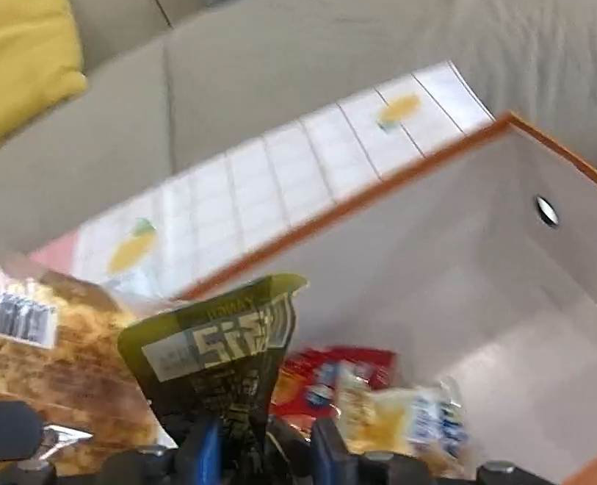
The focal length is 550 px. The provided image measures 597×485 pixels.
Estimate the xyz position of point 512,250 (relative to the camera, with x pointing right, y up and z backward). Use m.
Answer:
(0.164, -0.004, -0.399)

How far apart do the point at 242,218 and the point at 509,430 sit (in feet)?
1.11

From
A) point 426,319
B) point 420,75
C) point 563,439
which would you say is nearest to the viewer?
point 563,439

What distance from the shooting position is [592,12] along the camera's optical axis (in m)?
0.65

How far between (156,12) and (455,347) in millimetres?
1094

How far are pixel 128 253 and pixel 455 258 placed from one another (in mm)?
362

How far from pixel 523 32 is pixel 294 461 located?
701 mm

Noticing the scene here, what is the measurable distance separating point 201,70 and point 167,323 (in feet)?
2.65

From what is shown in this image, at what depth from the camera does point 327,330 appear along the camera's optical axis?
38.8 centimetres

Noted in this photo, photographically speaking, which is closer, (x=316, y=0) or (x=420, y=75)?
(x=420, y=75)

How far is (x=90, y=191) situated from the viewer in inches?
29.07

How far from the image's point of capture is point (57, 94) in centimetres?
99.6

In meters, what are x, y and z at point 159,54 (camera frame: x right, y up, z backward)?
(-0.269, 0.376, -1.023)

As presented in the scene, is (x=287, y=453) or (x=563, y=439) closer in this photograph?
(x=287, y=453)

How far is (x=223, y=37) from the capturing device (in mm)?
923

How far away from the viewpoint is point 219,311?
11.5 cm

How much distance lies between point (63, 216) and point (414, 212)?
0.55 metres

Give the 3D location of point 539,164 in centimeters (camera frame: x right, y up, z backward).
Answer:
(15.6, 5.3, -33.1)

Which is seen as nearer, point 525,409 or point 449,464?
point 449,464

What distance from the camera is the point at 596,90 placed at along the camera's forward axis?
67.5 cm

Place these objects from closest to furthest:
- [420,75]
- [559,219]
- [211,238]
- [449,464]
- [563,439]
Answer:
[449,464] → [563,439] → [559,219] → [211,238] → [420,75]

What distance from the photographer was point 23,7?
3.381ft

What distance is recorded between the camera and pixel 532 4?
26.28 inches
